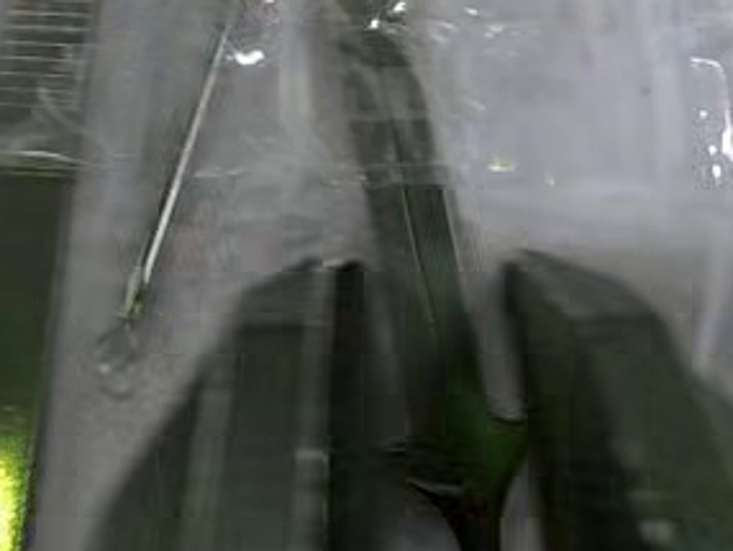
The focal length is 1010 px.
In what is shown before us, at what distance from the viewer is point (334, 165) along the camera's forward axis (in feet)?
0.364

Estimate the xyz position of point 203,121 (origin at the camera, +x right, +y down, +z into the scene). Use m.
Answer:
(-0.019, -0.018, 0.113)

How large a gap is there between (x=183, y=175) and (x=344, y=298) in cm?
2.7

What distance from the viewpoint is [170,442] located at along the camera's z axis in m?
0.073

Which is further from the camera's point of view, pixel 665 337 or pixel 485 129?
pixel 485 129

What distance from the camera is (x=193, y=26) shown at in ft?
0.383

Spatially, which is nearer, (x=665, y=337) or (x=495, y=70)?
(x=665, y=337)

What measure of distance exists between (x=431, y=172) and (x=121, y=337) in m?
0.038

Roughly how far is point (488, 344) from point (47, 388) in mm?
46

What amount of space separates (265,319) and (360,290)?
0.018 meters

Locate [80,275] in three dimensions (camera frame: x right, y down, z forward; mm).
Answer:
(-31, 0, 108)

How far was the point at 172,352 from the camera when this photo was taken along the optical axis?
105 mm

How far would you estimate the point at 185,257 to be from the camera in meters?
0.108

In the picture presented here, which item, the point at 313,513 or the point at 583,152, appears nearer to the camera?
the point at 313,513

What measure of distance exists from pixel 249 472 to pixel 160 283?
0.141 feet

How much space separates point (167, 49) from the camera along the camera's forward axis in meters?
0.116

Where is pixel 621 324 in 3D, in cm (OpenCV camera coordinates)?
(2.2, 0.4, 8.8)

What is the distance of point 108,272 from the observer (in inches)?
4.24

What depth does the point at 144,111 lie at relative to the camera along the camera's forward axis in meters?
0.113

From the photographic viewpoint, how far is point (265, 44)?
0.116 m
